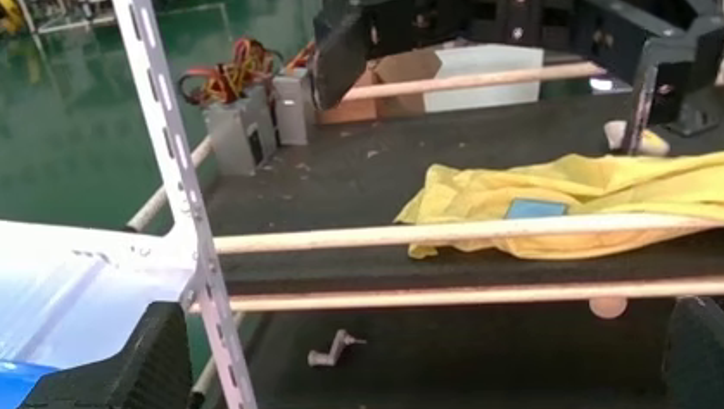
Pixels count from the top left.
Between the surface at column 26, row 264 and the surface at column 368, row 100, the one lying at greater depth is the surface at column 368, row 100.
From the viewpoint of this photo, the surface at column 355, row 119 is 1.7 m away.
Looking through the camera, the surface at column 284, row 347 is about 1.5 m away.
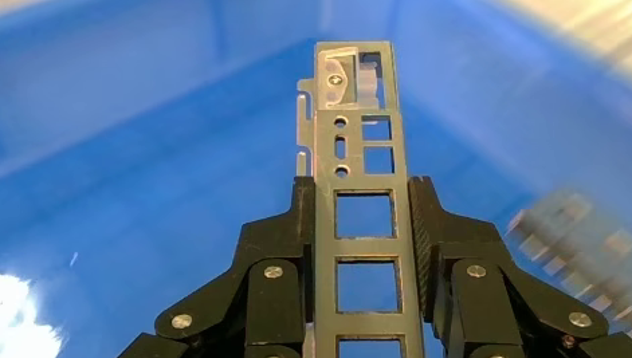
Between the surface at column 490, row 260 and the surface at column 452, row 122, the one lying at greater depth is the surface at column 452, row 122.
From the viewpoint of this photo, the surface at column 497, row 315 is 0.1 m away.
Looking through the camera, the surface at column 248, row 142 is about 0.3 m away.
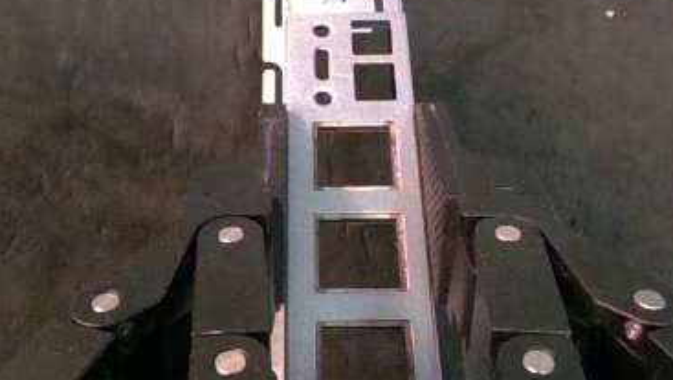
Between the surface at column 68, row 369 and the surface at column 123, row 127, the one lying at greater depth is the surface at column 123, row 127.
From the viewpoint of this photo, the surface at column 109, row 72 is 0.2 m away.
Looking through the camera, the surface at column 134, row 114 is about 0.2 m away.
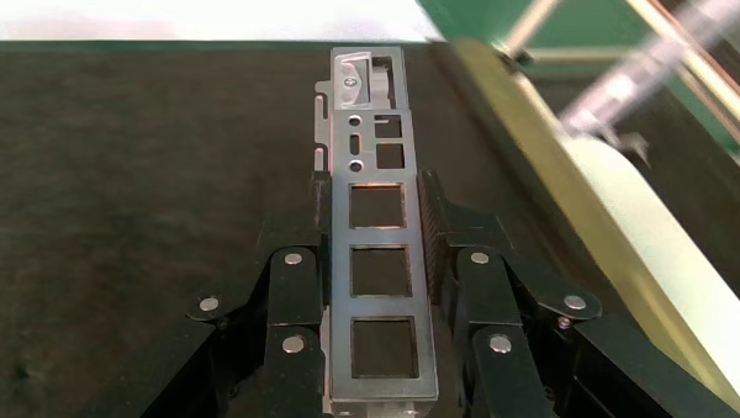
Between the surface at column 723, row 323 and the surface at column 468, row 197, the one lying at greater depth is the surface at column 723, row 323.
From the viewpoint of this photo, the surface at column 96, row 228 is 0.2 m away.
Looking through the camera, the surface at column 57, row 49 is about 0.3 m away.
